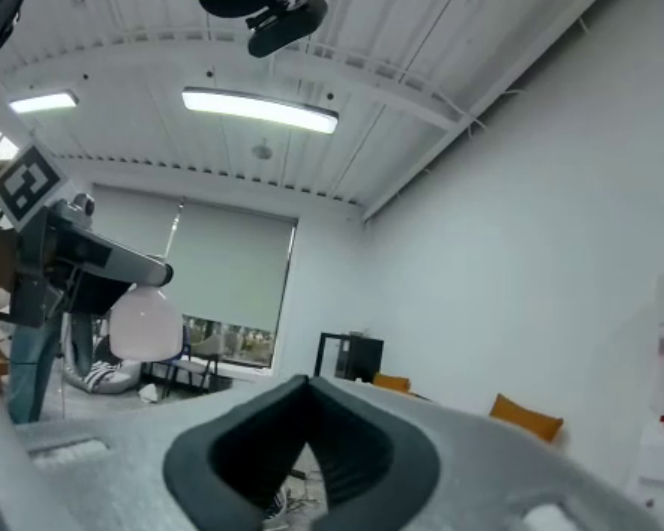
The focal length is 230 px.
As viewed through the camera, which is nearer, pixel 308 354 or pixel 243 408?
pixel 243 408

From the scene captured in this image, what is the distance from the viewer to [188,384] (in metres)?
2.39

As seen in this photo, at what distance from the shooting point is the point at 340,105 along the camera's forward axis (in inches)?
72.43

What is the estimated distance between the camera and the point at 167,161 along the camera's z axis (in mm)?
2674

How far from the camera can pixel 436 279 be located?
1.96 metres

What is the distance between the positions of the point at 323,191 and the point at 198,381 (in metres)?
3.22

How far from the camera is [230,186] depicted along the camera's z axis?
3.08 metres

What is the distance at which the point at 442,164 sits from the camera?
2107 millimetres

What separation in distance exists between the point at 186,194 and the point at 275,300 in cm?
219.7

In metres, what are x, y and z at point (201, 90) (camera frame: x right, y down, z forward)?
(-0.971, -1.372, 1.292)

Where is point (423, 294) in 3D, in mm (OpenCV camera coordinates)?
(881, 279, 2102)

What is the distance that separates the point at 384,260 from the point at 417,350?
132.5cm

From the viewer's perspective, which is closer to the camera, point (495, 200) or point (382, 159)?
point (495, 200)

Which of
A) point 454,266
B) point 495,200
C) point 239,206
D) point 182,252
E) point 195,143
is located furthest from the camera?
point 239,206

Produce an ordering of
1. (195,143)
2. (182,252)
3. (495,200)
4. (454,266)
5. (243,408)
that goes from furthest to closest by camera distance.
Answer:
(182,252) → (195,143) → (454,266) → (495,200) → (243,408)

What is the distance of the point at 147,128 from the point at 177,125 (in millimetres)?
499

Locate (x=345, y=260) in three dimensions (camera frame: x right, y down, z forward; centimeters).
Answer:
(20.6, -8.0, 339.6)

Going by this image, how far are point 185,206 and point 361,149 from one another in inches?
110.00

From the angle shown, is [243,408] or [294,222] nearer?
[243,408]

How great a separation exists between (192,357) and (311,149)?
309.8 centimetres

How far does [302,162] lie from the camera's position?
271.0 cm

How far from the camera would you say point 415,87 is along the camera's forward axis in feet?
5.13

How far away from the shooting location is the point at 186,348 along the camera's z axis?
93.16 inches
